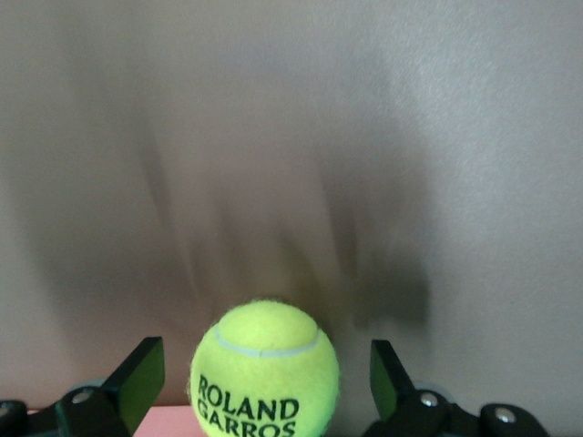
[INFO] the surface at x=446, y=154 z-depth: 155 millimetres
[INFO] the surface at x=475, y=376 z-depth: 174 millimetres
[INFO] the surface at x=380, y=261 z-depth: 172 millimetres
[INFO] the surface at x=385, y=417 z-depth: 122 millimetres
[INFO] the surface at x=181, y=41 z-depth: 168 millimetres
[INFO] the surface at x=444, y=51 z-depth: 146 millimetres
